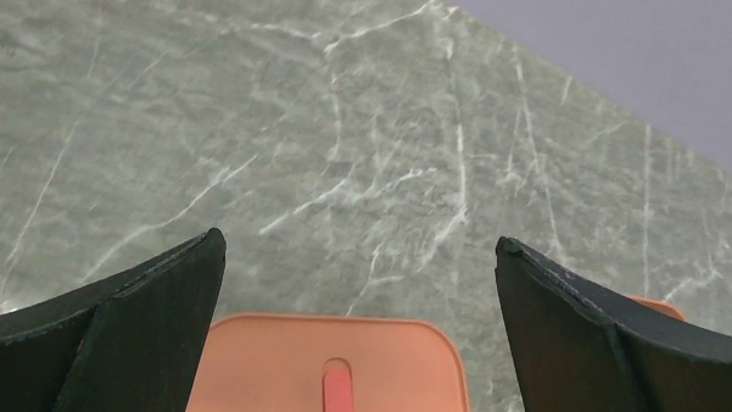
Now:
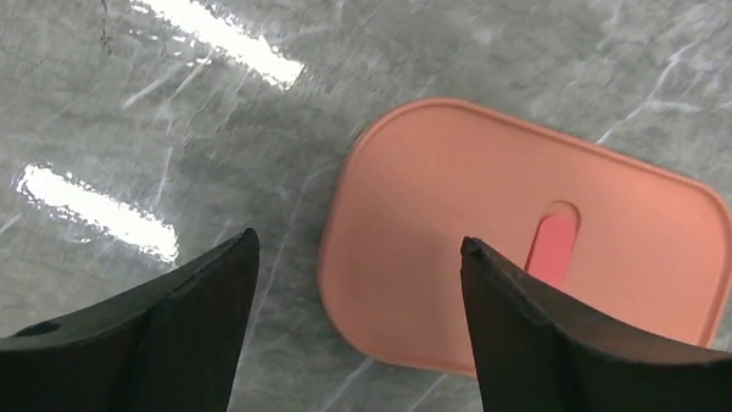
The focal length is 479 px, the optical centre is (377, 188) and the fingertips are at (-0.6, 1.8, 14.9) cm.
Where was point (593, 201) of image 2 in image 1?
[355, 352]
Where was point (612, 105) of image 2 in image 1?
[347, 289]
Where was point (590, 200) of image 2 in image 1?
[352, 352]
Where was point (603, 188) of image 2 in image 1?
[358, 342]
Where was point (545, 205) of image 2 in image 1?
[322, 365]
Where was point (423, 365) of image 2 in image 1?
out of view
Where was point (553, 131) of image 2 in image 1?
[314, 315]
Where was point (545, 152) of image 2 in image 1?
[312, 330]
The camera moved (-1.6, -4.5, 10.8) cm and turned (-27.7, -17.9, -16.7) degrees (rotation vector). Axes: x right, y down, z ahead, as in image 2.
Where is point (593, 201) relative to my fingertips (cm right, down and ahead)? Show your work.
Match in image 1: (355, 352)
Lens distortion: small
With the camera's turn undone = (355, 352) rotated by (27.7, 17.9, 16.7) degrees = (494, 126)
Disparity in x = 494 - 593 = -99 px
Pixels from centre = 494 - 377 = 117 px
Depth = (focal length × move right - pixels from centre × move ahead) / disparity = (479 × (-1.6) - 117 × 10.8) / (-99) = (-766.4 - 1263.6) / (-99) = -2030 / (-99) = 20.5 cm
Right of the camera ≈ 9.4 cm
Down from the camera ≈ 0.6 cm
Offset = (right, down, depth) - fingertips = (9.4, 0.6, 20.5) - (-0.6, 1.8, 14.9) = (10.0, -1.2, 5.6) cm
Would closing now pinch that exact spot? no
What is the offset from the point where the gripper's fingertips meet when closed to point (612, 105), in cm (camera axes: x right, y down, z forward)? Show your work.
Match in image 1: (347, 289)
Lens distortion: small
With the camera's turn undone = (347, 289) rotated by (27.7, 17.9, 16.7) degrees = (507, 63)
Disparity in x = 507 - 612 = -105 px
Pixels from centre = 507 - 377 = 130 px
Depth = (focal length × move right - pixels from centre × move ahead) / disparity = (479 × (-1.6) - 130 × 10.8) / (-105) = (-766.4 - 1404) / (-105) = -2170.4 / (-105) = 20.7 cm
Right of the camera = (x - centre x) × depth / focal length = (612 - 377) × 20.7 / 479 = 10.2 cm
Down from the camera = (y - centre y) × depth / focal length = (105 - 188) × 20.7 / 479 = -3.6 cm
Offset = (right, down, depth) - fingertips = (10.2, -3.6, 20.7) - (-0.6, 1.8, 14.9) = (10.8, -5.4, 5.8) cm
Would closing now pinch that exact spot? no
